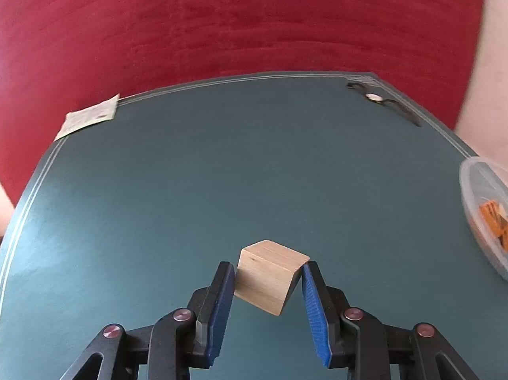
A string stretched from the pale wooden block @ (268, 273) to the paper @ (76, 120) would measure 52 cm.
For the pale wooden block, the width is 3 cm.
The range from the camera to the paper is 37 cm.
